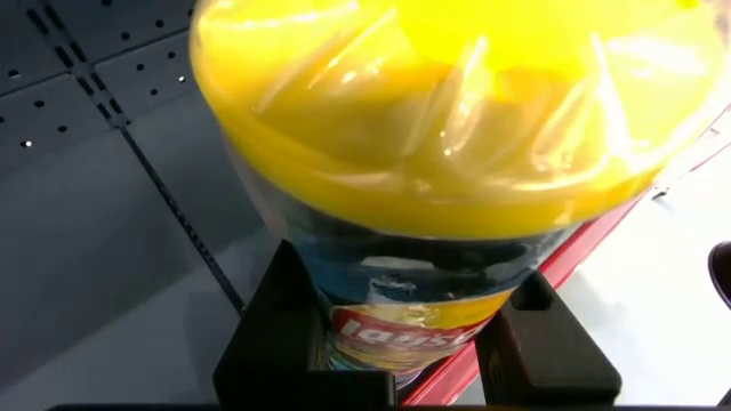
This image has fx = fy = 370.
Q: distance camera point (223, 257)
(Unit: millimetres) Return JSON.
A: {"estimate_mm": 246}
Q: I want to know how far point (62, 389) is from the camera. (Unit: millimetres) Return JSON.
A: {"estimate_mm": 203}
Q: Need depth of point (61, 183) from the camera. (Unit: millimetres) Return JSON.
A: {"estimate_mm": 267}
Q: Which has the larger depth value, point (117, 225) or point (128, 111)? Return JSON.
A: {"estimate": "point (128, 111)"}
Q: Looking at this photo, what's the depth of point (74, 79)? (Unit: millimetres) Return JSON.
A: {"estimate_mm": 265}
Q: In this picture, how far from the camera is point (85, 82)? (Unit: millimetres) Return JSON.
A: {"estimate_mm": 271}
